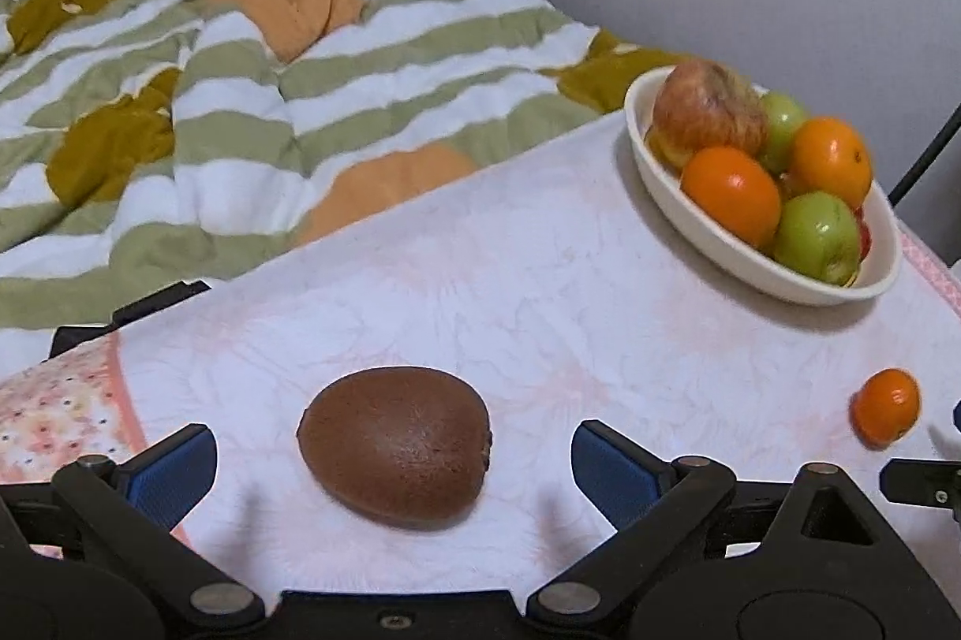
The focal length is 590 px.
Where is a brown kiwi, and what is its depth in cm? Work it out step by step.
Pixel: (396, 457)
Edges: (296, 432), (489, 458)
Apparent size = √((489 - 296)² + (458 - 432)²) = 195 px
Actual size ≈ 6.2 cm
Distance from the camera = focal length × actual size / apparent size = 590 × 6.2 / 195 = 18.8 cm
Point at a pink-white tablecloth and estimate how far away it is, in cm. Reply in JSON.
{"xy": [540, 299], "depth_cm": 25.6}
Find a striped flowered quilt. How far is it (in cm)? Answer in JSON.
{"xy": [122, 102], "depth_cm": 61.8}
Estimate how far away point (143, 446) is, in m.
0.200
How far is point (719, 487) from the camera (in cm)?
8.6
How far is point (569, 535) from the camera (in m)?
0.192
